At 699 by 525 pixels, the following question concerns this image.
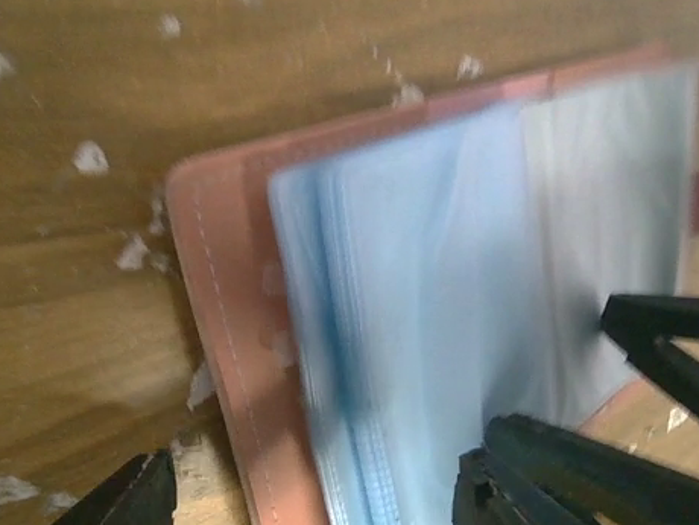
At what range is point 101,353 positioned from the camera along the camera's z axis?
0.092 metres

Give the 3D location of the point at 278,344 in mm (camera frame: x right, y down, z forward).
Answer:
(-13, 16, 112)

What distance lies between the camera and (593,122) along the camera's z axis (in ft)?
0.539

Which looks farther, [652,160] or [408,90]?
[652,160]

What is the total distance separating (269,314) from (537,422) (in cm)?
6.6

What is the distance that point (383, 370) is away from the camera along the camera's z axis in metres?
0.119

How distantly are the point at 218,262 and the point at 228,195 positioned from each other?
12mm

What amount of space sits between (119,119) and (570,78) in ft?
0.392

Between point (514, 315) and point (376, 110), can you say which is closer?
point (376, 110)

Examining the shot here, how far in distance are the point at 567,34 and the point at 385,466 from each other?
0.117 metres

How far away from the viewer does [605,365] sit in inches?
7.24

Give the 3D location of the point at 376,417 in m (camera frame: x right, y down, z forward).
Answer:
(0.005, 0.031, 0.119)

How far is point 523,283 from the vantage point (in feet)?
0.488

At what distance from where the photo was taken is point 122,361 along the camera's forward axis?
0.094 meters

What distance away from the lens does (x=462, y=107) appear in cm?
13.6

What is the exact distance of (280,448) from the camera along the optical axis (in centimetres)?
11.5

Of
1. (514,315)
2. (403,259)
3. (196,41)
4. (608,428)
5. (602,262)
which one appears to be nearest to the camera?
(196,41)

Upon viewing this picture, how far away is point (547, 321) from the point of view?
0.521ft

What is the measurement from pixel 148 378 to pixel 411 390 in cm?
5.4

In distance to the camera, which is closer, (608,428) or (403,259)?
(403,259)

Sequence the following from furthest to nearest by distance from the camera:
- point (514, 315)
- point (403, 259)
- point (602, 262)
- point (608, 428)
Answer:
point (608, 428)
point (602, 262)
point (514, 315)
point (403, 259)

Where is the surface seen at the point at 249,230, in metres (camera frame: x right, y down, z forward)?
(-0.018, -0.006, 0.106)
